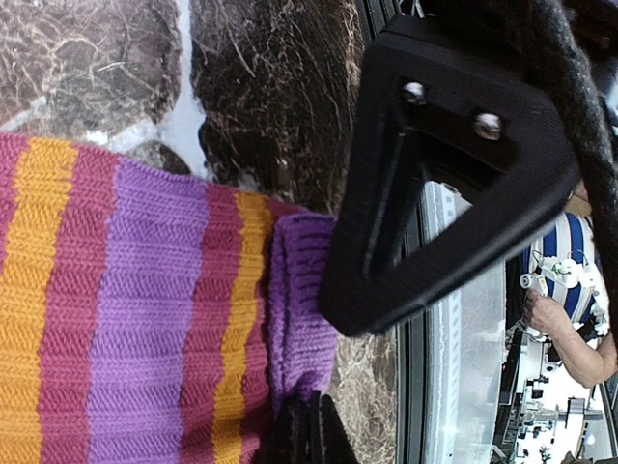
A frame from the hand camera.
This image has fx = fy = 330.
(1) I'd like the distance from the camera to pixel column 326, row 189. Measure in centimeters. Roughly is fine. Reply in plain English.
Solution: The photo places pixel column 326, row 189 at a depth of 12 centimeters.
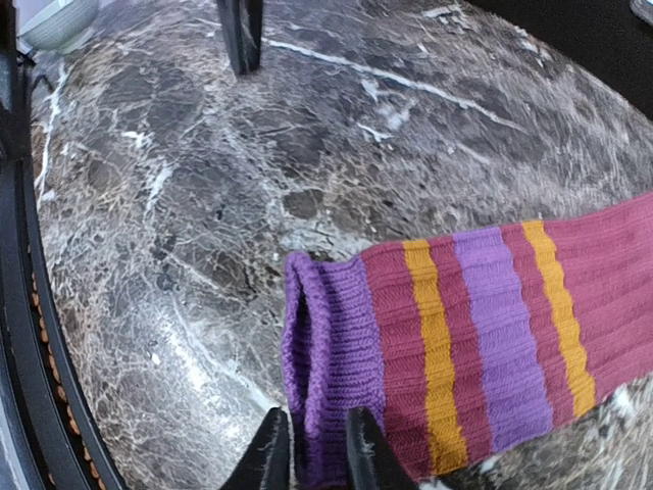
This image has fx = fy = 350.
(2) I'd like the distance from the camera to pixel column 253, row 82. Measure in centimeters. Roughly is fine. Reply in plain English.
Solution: The photo places pixel column 253, row 82 at a depth of 19 centimeters.
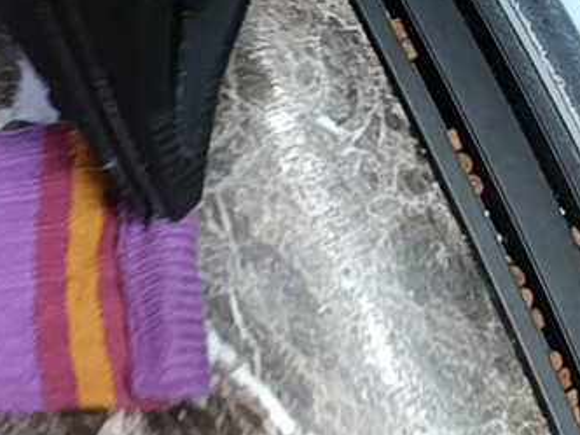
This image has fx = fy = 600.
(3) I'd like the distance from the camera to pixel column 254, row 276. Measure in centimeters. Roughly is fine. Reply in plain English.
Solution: The photo places pixel column 254, row 276 at a depth of 17 centimeters.
